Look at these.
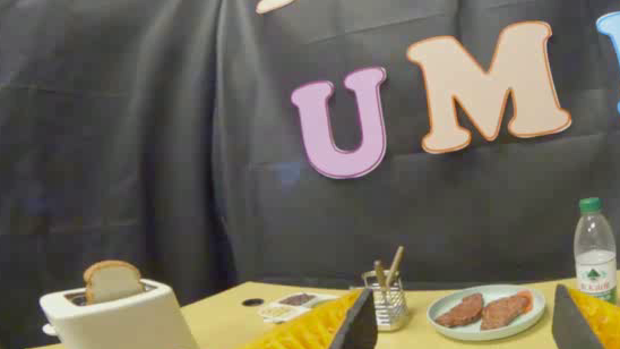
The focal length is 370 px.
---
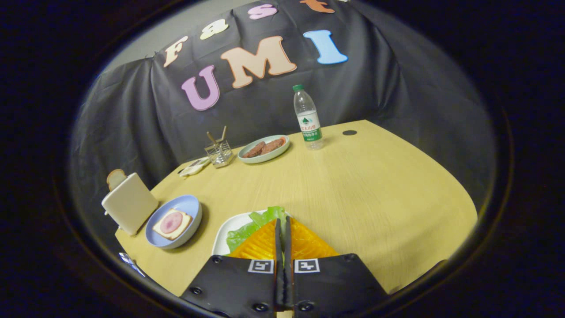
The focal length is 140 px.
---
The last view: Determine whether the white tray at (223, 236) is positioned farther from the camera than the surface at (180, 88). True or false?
false

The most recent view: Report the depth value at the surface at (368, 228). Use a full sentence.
In camera coordinates, the surface at (368, 228) has a depth of 171 millimeters.

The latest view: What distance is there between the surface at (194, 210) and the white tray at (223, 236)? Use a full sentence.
The estimated distance from the white tray at (223, 236) to the surface at (194, 210) is 147 millimeters.

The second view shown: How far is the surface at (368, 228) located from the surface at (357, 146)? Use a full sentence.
The direct distance between the surface at (368, 228) and the surface at (357, 146) works out to 302 millimeters.

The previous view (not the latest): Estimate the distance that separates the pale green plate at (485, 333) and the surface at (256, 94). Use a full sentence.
distance from the pale green plate at (485, 333) to the surface at (256, 94) is roughly 1033 millimeters

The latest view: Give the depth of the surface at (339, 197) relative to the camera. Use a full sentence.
Relative to the camera, the surface at (339, 197) sits at a depth of 253 millimeters.

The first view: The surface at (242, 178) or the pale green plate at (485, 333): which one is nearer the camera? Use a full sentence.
In the depth comparison of the surface at (242, 178) and the pale green plate at (485, 333), the closer one is the pale green plate at (485, 333).

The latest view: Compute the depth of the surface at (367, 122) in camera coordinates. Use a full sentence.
Relative to the camera, the surface at (367, 122) sits at a depth of 574 millimeters.

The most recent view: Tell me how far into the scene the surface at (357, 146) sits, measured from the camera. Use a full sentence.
From the lens, the surface at (357, 146) is about 401 millimeters away.

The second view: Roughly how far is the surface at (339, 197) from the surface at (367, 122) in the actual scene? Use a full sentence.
The 3D distance between the surface at (339, 197) and the surface at (367, 122) comes to 516 millimeters.

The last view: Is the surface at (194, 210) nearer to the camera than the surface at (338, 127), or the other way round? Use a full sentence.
When the surface at (338, 127) and the surface at (194, 210) are compared by distance to the camera, the closer is the surface at (194, 210).

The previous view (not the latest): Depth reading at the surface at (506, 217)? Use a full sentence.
In camera coordinates, the surface at (506, 217) has a depth of 793 millimeters.

